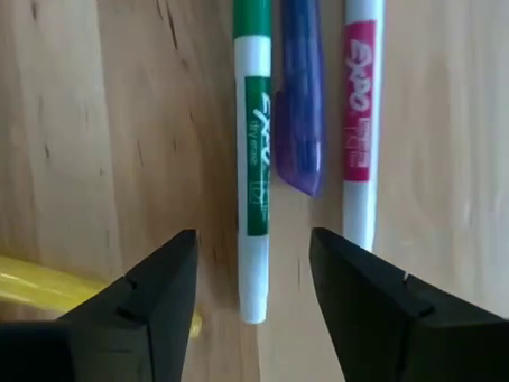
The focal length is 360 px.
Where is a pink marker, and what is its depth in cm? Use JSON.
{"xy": [364, 44], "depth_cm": 10.8}
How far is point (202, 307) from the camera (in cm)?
12.3
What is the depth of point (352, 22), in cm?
10.8
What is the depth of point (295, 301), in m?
0.125
